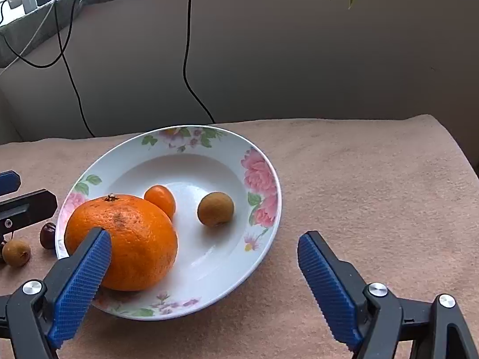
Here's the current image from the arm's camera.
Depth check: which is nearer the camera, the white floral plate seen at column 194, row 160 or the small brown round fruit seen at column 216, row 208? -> small brown round fruit
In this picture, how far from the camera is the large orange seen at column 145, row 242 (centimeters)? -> 14.3
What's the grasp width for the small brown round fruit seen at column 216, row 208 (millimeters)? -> 27
